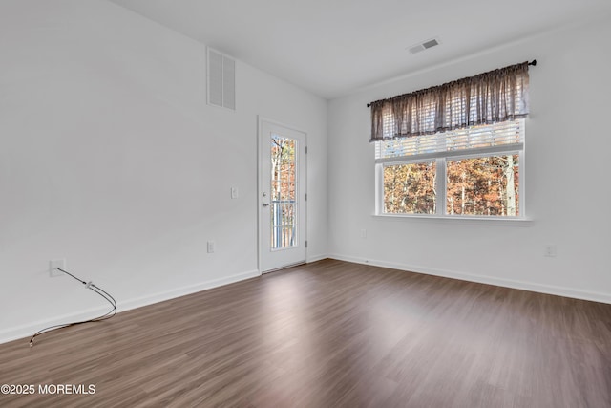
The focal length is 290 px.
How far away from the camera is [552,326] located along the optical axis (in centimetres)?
239

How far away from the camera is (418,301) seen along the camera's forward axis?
2994 millimetres

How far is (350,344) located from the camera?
2.10 metres

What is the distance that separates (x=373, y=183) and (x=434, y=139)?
109cm

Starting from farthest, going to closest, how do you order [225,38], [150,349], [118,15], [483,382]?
[225,38]
[118,15]
[150,349]
[483,382]

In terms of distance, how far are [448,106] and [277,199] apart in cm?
267

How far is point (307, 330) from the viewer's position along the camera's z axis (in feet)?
7.66

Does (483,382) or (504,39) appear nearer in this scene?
(483,382)

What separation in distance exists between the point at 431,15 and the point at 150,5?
2.72m

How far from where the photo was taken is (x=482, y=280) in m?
3.63

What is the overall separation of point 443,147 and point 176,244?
11.9ft

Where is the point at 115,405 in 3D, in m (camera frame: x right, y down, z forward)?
(-0.96, 1.02, 1.46)

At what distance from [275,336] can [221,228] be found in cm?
174

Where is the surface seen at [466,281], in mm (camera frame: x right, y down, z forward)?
(2063, 992, 3715)

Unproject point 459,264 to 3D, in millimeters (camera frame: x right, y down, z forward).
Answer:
(2034, 793, 3820)

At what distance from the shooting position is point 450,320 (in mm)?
2523

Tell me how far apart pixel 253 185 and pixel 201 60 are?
1.61 meters

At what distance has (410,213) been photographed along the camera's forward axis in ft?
14.2

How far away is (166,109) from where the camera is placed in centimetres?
308

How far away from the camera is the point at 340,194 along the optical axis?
5.09 metres

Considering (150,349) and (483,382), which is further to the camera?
(150,349)

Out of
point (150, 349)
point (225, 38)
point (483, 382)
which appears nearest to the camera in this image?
point (483, 382)
